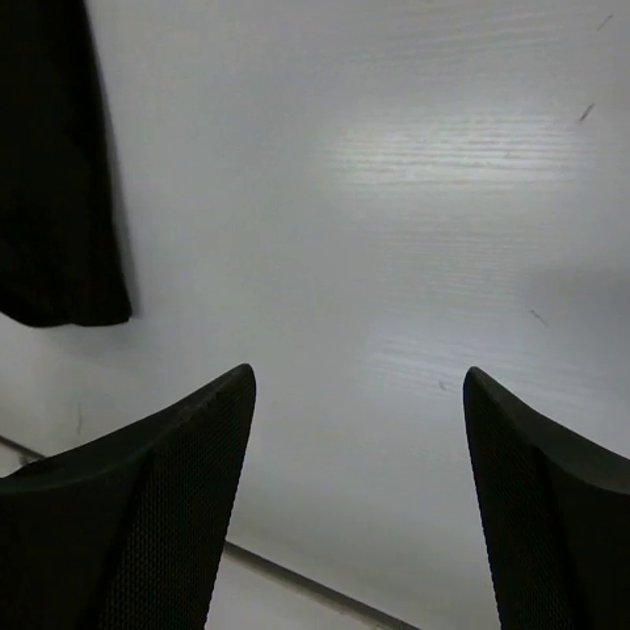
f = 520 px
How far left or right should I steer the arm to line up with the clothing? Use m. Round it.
left 0.30
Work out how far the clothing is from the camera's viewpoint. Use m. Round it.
0.44
